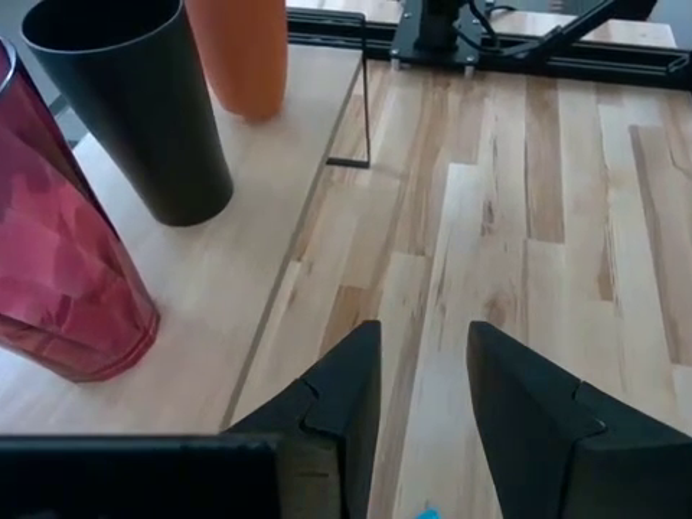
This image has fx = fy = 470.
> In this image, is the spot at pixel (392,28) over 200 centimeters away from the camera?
no
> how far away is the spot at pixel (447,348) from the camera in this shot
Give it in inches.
16.4 inches
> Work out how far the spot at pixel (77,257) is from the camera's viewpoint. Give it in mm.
213 millimeters
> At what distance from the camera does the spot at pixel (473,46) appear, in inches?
26.0 inches
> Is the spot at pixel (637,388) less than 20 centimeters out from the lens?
no
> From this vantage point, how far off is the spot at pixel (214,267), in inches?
12.0 inches
